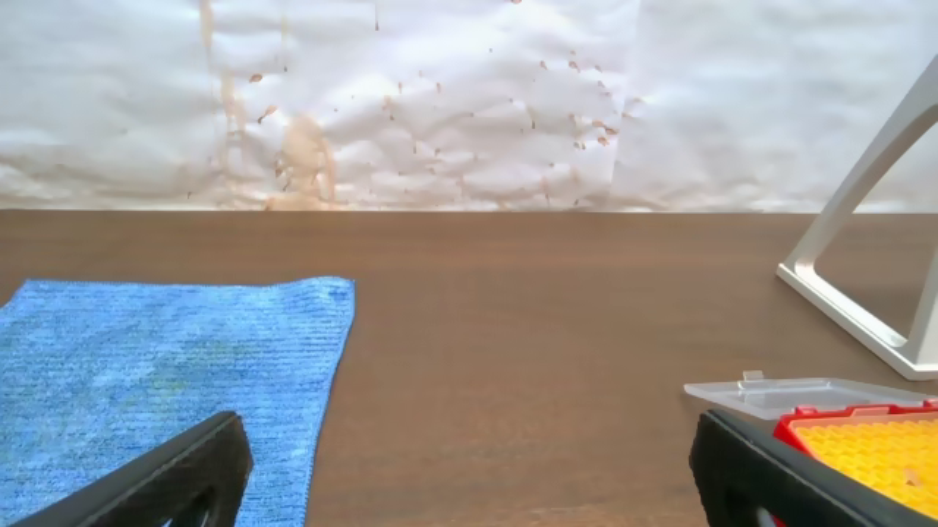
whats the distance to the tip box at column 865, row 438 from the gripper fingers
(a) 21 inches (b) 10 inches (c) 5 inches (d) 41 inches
(b)
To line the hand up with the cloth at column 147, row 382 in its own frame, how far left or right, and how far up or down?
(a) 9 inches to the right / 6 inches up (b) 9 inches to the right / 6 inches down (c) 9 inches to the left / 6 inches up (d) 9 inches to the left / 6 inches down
(d)
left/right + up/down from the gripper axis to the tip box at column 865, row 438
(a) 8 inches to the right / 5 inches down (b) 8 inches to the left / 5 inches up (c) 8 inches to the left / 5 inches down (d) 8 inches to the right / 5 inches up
(a)
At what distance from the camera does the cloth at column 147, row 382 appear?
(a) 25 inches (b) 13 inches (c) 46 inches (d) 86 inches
(b)
